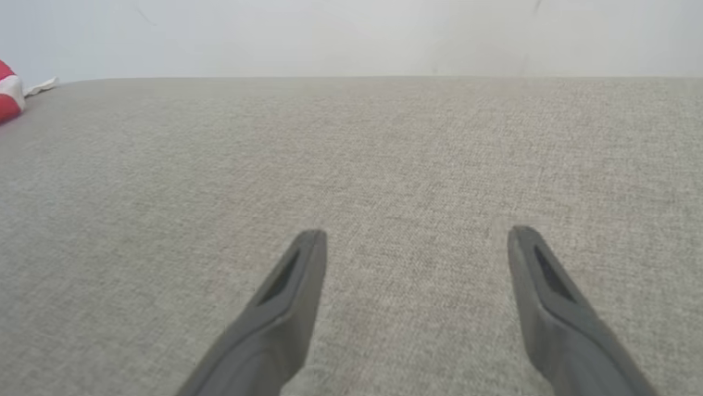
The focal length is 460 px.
**Camera distance of the spot at x=126, y=304 (centimeters)?**
14.3cm

**I'd like the distance from the camera to the spot at x=269, y=368. (Unit: centimeters)**
7.8cm

**Which is the far one, the spot at x=370, y=44 or the spot at x=307, y=393?**
The spot at x=370, y=44

**Let me check the distance from the spot at x=307, y=393 to the spot at x=623, y=289. (Unit: centimeters)**
7.9cm

**Work out how far the spot at x=504, y=394 is from the camera's viewpoint. (Unit: centimeters)**
9.0cm

**distance from camera to the spot at x=623, y=289 (centimeters)?**
10.2cm

**For this image, determine the depth of the spot at x=468, y=361. (Unit: centimeters)**
9.8cm

